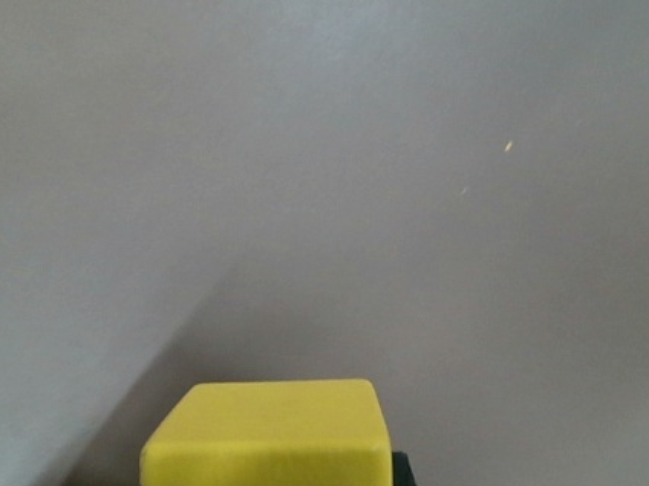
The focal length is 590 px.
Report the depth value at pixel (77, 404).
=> 0.453 m
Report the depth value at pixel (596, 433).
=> 0.485 m
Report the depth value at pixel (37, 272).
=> 0.438 m
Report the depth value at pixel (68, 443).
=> 0.458 m
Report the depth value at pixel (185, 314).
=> 0.449 m
